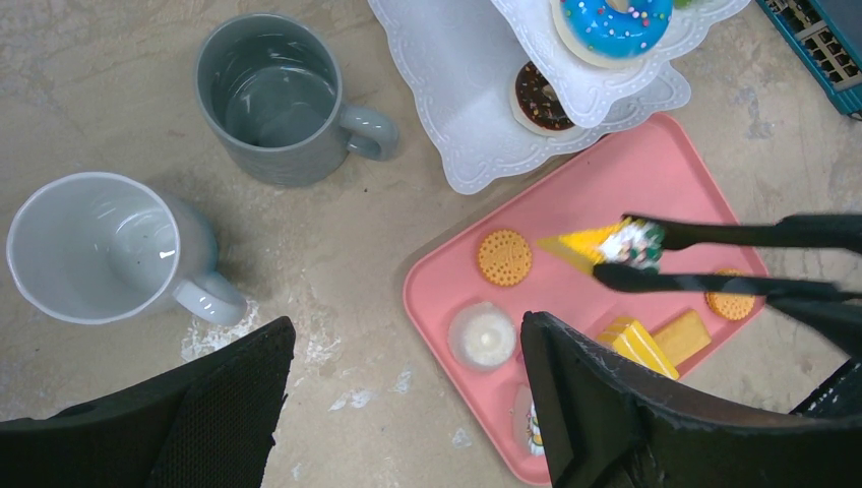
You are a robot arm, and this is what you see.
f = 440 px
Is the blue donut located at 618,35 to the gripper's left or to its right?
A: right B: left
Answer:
A
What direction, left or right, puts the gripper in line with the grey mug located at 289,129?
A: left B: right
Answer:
A
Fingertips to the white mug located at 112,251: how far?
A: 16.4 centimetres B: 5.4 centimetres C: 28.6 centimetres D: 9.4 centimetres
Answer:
C
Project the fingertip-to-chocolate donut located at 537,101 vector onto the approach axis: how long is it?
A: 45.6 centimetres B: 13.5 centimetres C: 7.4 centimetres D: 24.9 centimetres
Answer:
D
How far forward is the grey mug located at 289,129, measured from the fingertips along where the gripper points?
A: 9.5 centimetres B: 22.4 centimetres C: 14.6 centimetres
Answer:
B
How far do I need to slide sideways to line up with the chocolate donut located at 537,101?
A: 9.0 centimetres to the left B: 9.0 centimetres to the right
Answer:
B
